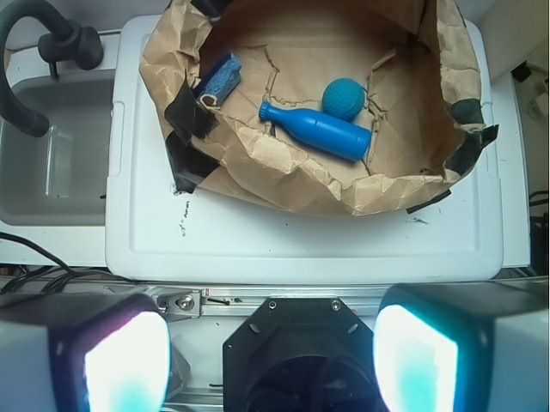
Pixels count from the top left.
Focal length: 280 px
1. Does point 293,190 appear closer to the camera than point 383,77 in this picture? True or false?
True
2. How far off is point 326,19 from whoever took this picture (inches)? Leave out the unit.
11.8
3. Determine whether point 62,103 is positioned at a distance of less than 7.5 in from the camera. True or false?
False
